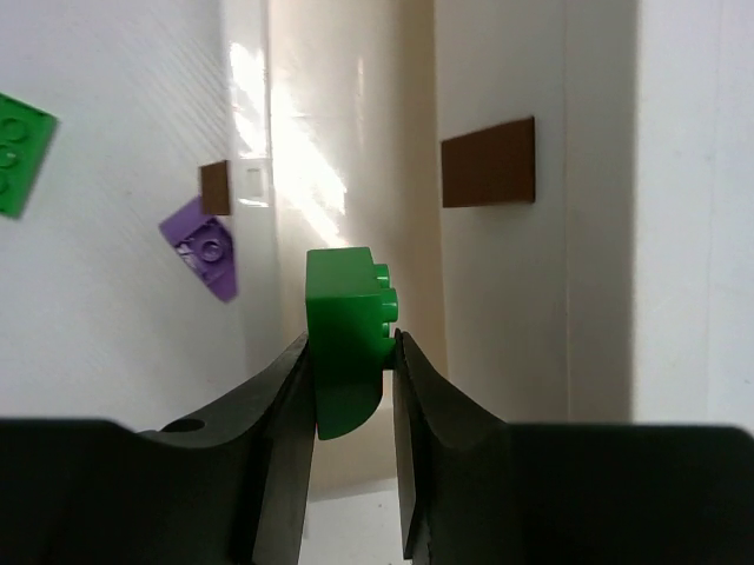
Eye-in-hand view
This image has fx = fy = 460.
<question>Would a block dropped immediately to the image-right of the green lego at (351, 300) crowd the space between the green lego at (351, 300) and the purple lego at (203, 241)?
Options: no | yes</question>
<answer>no</answer>
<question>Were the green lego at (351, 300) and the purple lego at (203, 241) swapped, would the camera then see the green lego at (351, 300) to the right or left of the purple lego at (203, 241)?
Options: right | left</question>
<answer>left</answer>
